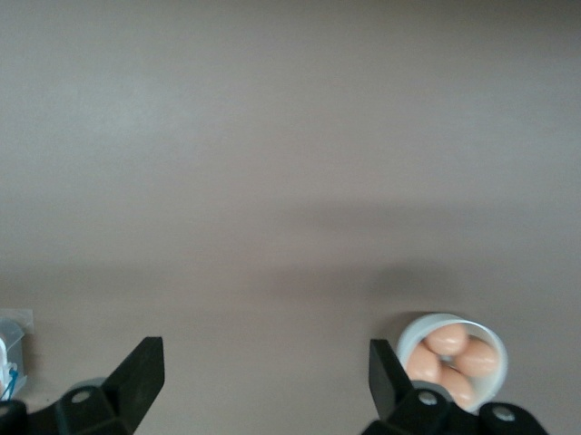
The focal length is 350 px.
[INFO] gripper lateral delta to the egg seen at (422, 367): Right by 6 inches
